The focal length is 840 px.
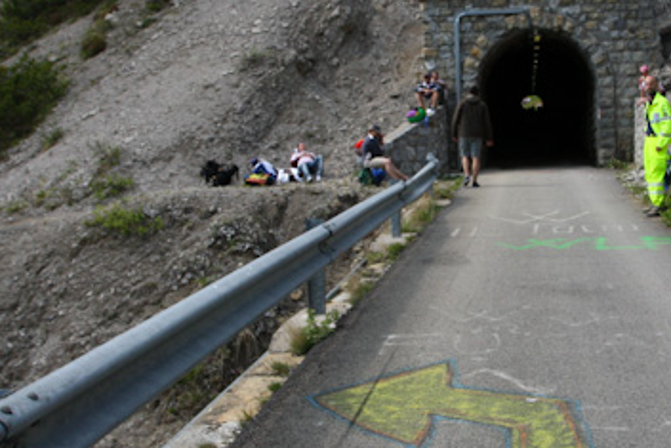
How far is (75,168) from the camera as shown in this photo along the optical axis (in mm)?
21328

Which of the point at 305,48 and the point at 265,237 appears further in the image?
the point at 305,48

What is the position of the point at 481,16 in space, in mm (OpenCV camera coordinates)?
(4085, -5801, 23134)

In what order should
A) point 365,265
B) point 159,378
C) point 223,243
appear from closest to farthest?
point 159,378, point 365,265, point 223,243

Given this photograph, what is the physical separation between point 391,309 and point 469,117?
10.7 metres

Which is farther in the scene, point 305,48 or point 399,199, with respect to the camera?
point 305,48

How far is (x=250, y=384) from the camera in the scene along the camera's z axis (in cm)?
519

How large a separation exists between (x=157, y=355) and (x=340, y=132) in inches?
781

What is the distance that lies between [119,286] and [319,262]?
19.3 feet

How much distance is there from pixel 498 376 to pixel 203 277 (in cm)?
703

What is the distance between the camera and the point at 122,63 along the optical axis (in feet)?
84.1

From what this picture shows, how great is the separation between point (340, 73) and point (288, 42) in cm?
175

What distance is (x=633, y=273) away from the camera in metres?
7.70

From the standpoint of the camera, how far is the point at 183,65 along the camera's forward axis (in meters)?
24.5

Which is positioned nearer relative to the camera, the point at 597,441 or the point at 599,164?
the point at 597,441

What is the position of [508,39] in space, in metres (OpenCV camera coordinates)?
(4.88, -5.22, 23.32)

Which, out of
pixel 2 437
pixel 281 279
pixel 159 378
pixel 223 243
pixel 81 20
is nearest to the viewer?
pixel 2 437

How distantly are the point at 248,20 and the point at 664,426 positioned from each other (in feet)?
75.4

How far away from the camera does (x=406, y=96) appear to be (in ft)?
79.6

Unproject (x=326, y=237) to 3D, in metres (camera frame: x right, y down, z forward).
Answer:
(-0.06, 0.11, 6.78)

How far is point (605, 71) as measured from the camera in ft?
73.9

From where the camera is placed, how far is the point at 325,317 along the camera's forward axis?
6619 millimetres

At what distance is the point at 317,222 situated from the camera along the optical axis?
6785 mm
